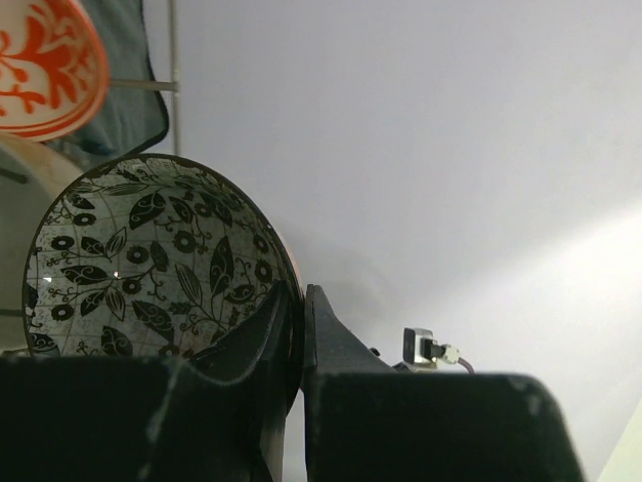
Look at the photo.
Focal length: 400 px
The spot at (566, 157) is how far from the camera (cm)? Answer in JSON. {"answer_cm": 56.5}
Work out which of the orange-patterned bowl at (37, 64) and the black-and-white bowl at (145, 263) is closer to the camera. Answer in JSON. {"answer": "black-and-white bowl"}
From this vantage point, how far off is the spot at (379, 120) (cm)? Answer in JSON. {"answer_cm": 55.7}
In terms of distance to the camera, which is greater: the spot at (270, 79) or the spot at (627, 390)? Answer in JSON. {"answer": "spot at (627, 390)"}
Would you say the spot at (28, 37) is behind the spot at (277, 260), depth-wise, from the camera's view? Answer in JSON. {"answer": true}
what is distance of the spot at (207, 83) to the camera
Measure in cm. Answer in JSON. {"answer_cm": 54.7}
